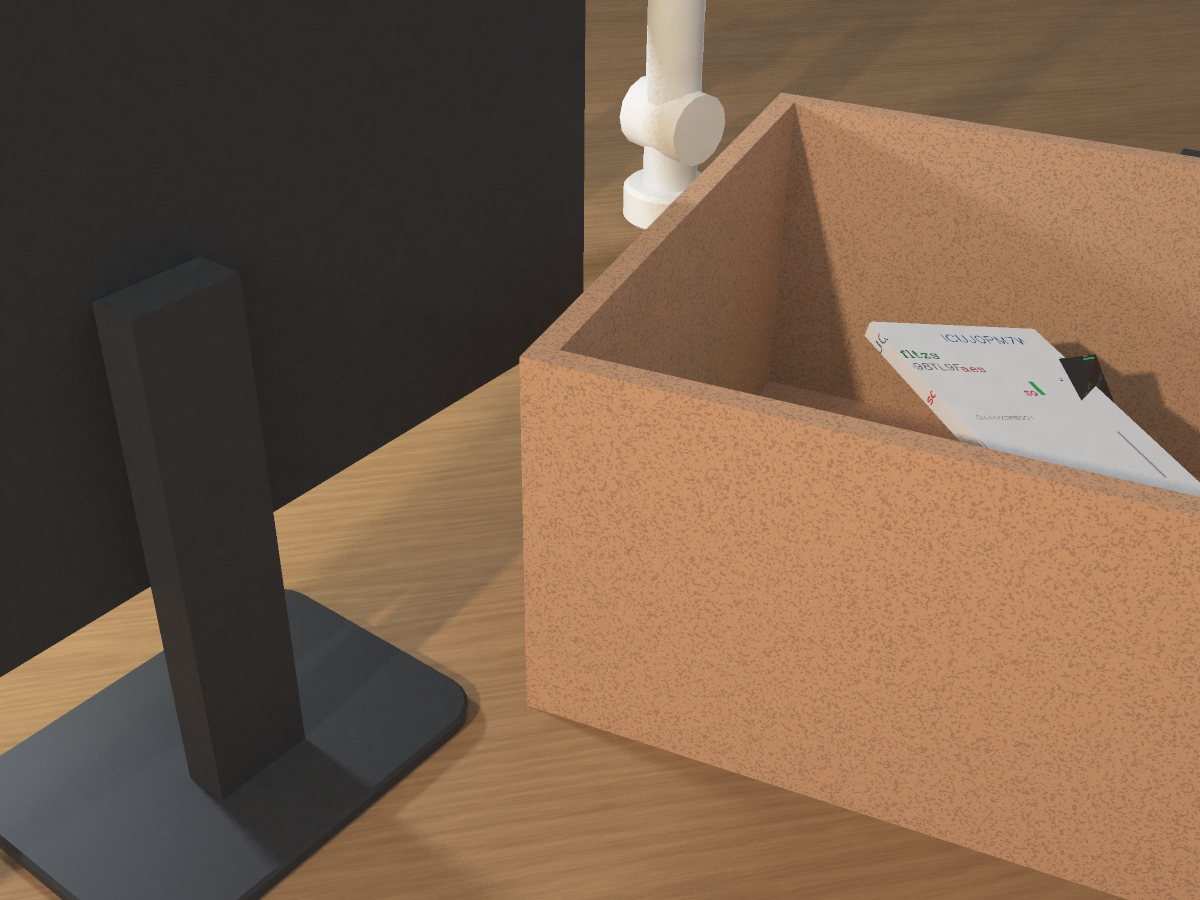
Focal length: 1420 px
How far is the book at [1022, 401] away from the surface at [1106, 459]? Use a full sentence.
The book at [1022, 401] and the surface at [1106, 459] are 0.057 m apart.
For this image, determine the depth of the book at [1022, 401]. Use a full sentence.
The distance from the camera to the book at [1022, 401] comes out to 0.782 m.
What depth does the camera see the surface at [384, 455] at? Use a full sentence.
The z-distance from the camera to the surface at [384, 455] is 0.984 m.
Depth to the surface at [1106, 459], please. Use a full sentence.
The distance from the camera to the surface at [1106, 459] comes out to 0.749 m.
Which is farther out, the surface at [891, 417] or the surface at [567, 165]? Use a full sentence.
Of the pair the surface at [891, 417] and the surface at [567, 165], the one farther out is the surface at [891, 417].
